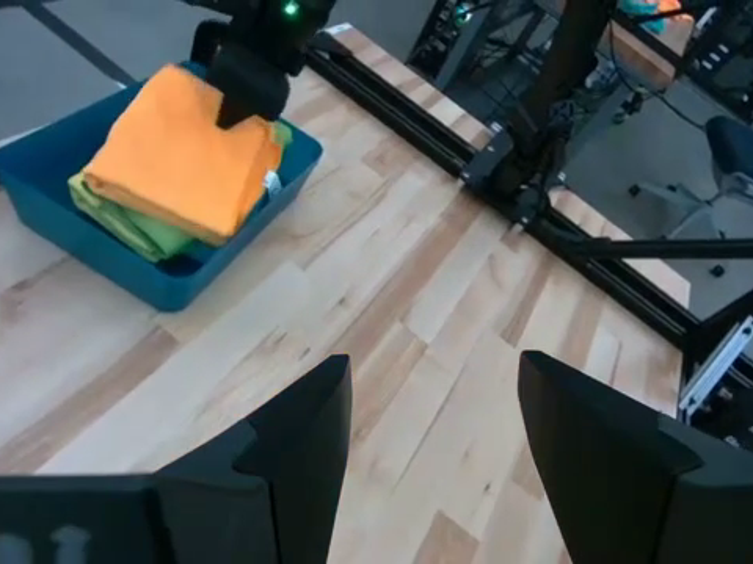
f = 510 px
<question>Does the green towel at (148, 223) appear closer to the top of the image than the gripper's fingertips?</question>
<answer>Yes</answer>
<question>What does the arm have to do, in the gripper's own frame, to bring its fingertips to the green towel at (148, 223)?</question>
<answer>Left: 216 mm, down: 41 mm, forward: 330 mm</answer>
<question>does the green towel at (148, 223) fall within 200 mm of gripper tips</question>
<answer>No</answer>
